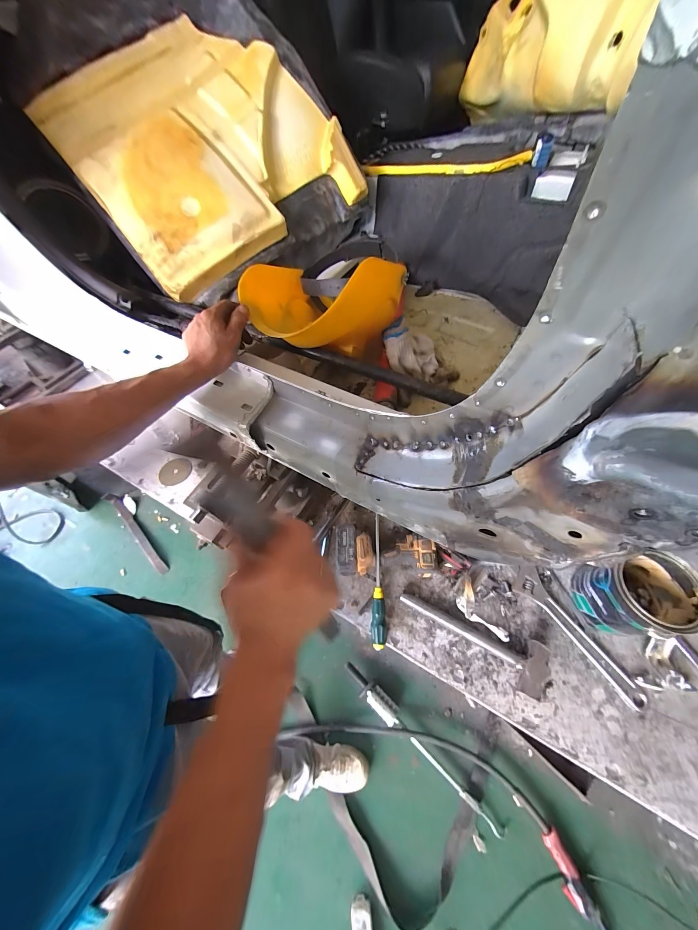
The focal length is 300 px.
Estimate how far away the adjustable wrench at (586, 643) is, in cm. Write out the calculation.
Edge pixels: (517, 571), (646, 704)
Actual size across the line of sight ≈ 41.6 cm
Size in the image = √((646 - 517)² + (704 - 571)²) = 185 px
Distance from the camera = focal length · actual size / size in the image = 300 · 41.6 / 185 = 67.5 cm
